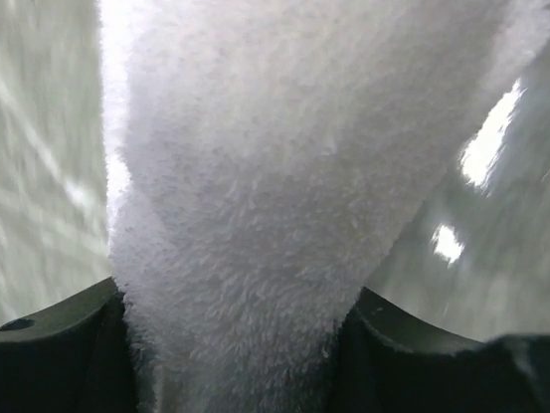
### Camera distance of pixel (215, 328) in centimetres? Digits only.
8.3

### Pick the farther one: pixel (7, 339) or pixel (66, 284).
pixel (66, 284)

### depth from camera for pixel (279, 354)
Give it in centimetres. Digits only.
8.8

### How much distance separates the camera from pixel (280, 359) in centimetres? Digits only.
8.9

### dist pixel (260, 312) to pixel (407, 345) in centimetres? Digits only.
3.1

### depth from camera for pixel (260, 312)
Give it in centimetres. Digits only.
8.3

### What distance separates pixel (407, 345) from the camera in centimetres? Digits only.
6.4

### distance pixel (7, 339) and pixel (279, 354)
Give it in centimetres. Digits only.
5.4

